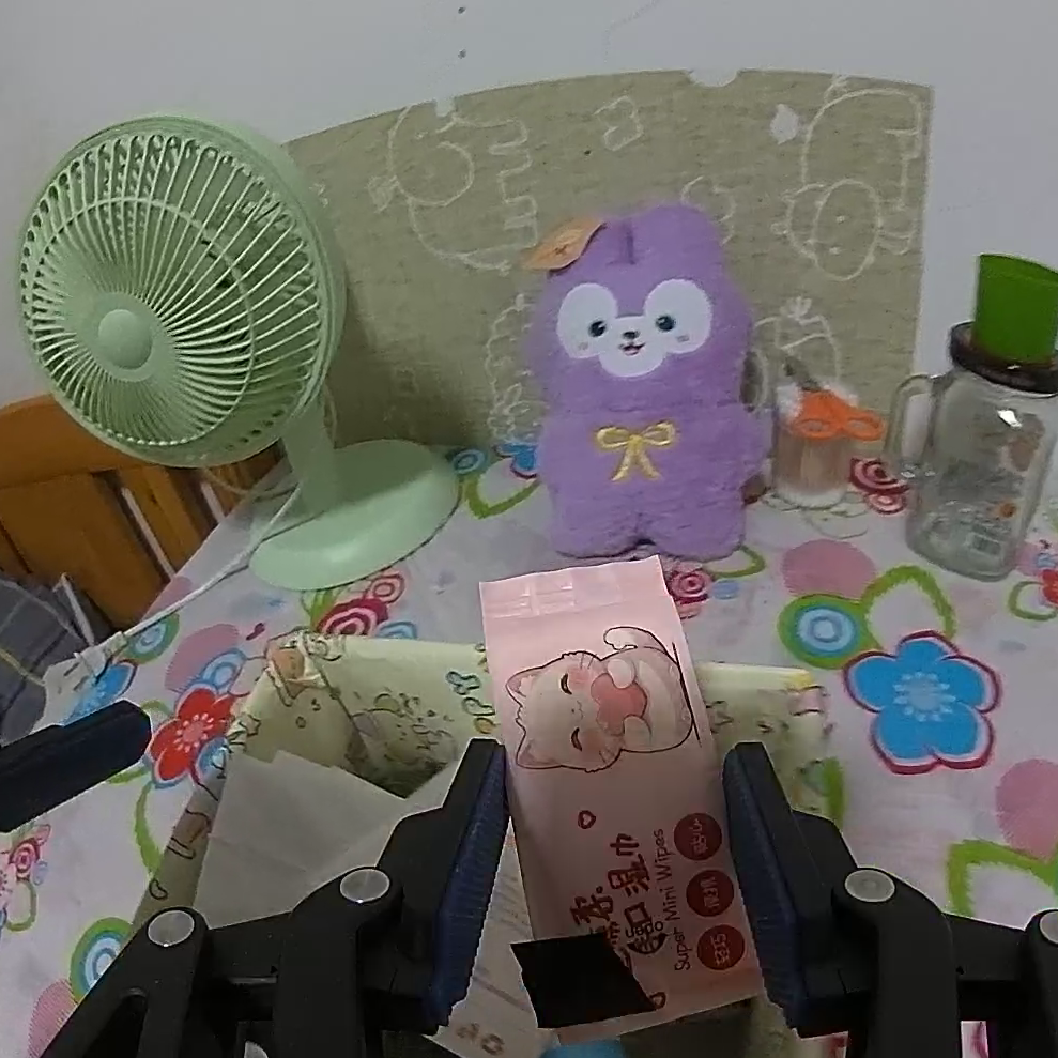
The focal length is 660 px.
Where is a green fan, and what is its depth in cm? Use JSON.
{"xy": [183, 284], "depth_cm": 23.7}
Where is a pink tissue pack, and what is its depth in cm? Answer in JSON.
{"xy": [599, 704], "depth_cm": 12.3}
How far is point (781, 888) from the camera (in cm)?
8.0
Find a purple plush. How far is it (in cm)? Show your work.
Position in the image: (653, 448)
Endpoints: (546, 397), (742, 376)
Apparent span = √((742 − 546)² + (397 − 376)²) = 197 px
Physical span ≈ 11.8 cm
Distance = focal length × physical span ÷ apparent span = 660 × 11.8 ÷ 197 = 39.5 cm
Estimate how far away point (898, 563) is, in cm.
38.5
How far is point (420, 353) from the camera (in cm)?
49.4
